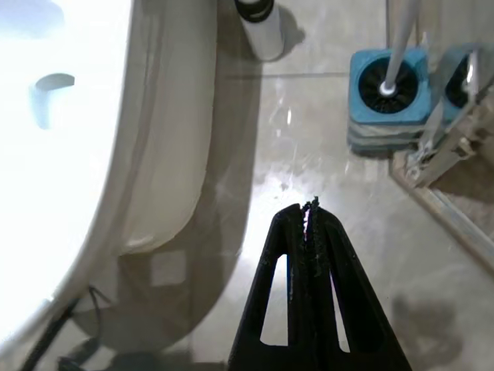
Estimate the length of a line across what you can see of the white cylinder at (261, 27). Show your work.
Real size ~ 6.1 cm
Endpoints: (245, 33), (281, 21)
Apparent size = sqrt((281 - 245)**2 + (33 - 21)**2) = 38 px
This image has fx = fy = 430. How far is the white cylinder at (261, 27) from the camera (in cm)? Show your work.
Distance = focal length * real size / apparent size = 430 * 6.1 / 38 = 69.0 cm
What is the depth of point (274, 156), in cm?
75.7
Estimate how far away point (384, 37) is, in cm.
74.7
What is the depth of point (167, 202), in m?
0.70
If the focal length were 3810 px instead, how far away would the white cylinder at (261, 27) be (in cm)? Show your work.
Distance = focal length * real size / apparent size = 3810 * 6.1 / 38 = 611.6 cm
